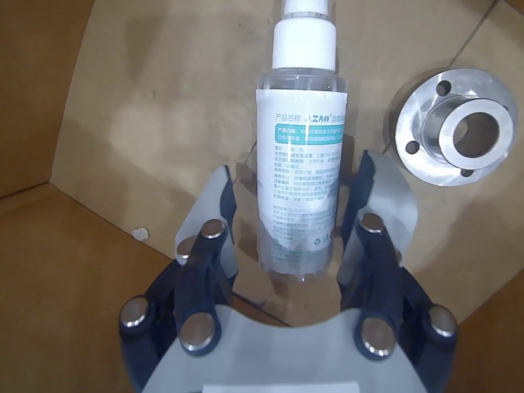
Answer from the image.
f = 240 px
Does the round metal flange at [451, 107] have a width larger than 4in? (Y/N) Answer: N
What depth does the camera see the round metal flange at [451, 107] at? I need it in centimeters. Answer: 9.7cm
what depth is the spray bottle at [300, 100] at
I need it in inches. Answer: 3.5in
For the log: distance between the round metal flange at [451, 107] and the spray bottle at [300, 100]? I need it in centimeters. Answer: 6.5cm
